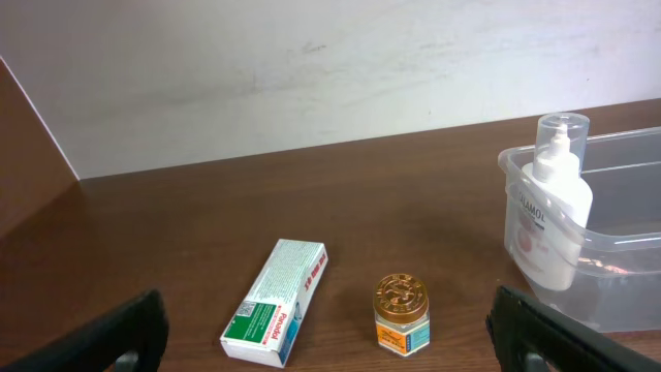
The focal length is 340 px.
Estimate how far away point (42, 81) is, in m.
0.582
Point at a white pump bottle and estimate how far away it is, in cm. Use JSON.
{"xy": [547, 252], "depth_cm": 25.0}
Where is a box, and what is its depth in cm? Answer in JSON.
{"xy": [258, 337], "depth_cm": 25.2}
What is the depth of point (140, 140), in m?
0.632
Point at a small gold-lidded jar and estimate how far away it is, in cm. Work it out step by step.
Pixel: (400, 292)
Edges: (375, 316), (427, 313)
Span in the image = √((427 − 375)² + (316 − 313)²) = 52 px
Actual span ≈ 3.7 cm
Depth = focal length × actual span / span in the image = 340 × 3.7 / 52 = 24.2 cm
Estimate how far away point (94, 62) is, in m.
0.564
